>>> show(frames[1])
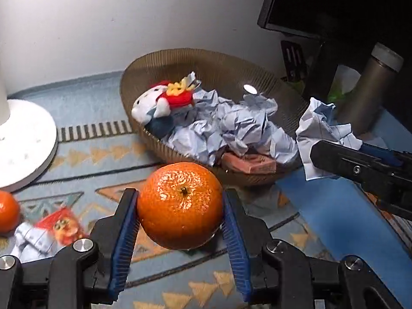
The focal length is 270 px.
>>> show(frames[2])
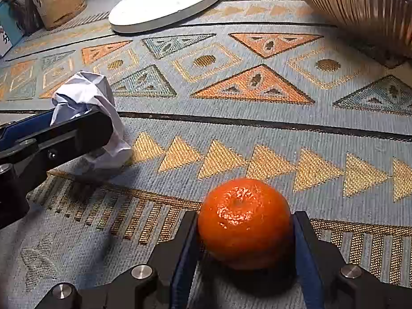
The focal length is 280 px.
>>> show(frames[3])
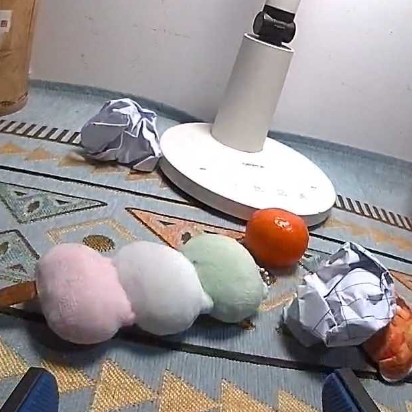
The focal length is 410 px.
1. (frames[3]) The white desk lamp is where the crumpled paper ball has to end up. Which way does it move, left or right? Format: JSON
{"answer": "left"}
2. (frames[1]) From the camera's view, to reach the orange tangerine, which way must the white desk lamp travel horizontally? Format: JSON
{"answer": "right"}
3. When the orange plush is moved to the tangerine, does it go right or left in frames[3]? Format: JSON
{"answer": "left"}
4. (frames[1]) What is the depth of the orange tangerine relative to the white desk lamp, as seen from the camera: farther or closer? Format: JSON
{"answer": "closer"}
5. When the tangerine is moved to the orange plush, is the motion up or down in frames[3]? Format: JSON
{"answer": "down"}
